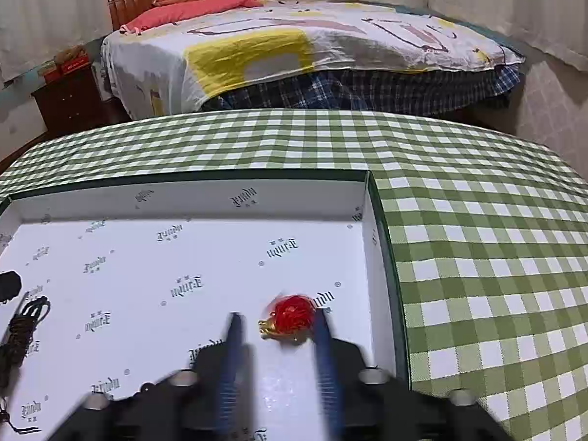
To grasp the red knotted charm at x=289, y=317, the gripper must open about 0.7 inches.
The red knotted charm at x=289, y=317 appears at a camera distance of 5.2 inches.
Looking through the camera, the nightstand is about 58.7 inches away.
